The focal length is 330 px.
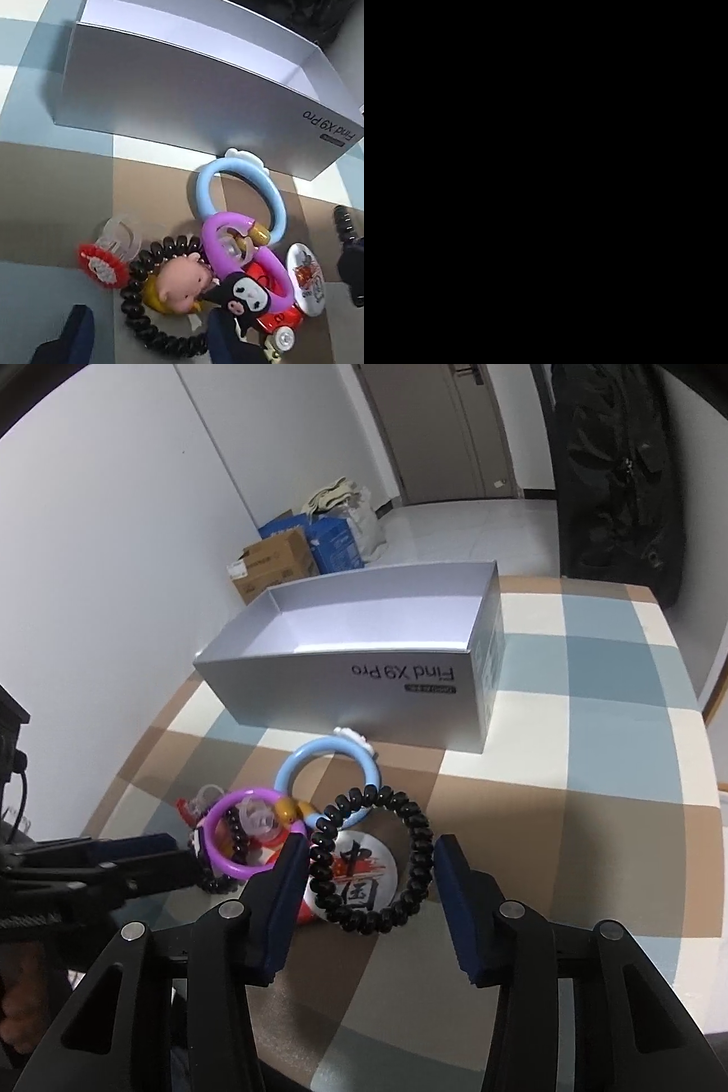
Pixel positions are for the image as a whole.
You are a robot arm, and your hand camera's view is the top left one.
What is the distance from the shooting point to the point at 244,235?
15.2 centimetres

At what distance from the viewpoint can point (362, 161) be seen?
296mm

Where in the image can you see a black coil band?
(150, 332)

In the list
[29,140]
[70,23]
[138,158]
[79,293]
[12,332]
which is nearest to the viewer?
[12,332]

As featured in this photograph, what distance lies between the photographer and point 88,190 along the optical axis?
15.0 centimetres

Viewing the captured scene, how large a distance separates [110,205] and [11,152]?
0.056 m

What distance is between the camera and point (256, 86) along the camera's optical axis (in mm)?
157

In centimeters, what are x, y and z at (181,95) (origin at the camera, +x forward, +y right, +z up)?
(15.9, 0.0, 4.4)

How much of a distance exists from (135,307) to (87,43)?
112 millimetres

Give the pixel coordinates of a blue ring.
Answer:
[277,207]

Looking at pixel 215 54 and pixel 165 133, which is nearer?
pixel 165 133

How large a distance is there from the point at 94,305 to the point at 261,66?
0.224 meters

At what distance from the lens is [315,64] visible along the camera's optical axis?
241 millimetres

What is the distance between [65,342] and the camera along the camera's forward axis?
0.082 m

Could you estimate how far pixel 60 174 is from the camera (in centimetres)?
14.9

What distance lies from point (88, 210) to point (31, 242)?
0.030 metres

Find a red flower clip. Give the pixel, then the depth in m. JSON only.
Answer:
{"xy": [102, 268], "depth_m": 0.117}

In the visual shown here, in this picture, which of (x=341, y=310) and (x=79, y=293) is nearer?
(x=79, y=293)

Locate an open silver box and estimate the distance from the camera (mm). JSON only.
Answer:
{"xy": [203, 104], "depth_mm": 165}

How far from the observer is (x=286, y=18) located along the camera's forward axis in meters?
0.479

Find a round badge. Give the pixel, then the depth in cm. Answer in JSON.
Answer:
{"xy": [308, 273], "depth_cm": 16.8}

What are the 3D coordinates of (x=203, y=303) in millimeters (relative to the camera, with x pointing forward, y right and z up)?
(132, 10, -51)

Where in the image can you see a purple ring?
(215, 247)
